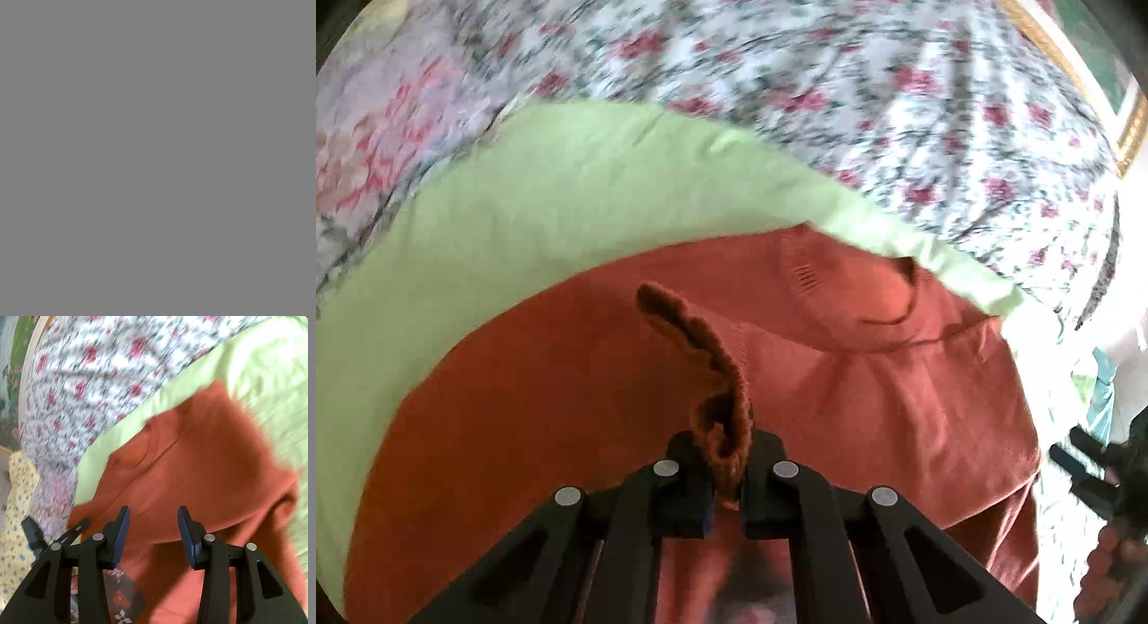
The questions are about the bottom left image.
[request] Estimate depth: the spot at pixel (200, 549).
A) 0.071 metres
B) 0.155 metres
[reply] A
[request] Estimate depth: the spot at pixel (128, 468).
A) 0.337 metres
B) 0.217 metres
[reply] A
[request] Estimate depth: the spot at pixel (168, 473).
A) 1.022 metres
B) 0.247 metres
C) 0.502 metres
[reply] B
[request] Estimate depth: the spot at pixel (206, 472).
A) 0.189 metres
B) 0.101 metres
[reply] A
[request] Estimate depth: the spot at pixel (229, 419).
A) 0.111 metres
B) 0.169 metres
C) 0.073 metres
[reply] B
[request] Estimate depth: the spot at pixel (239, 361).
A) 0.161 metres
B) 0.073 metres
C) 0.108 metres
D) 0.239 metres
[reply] A
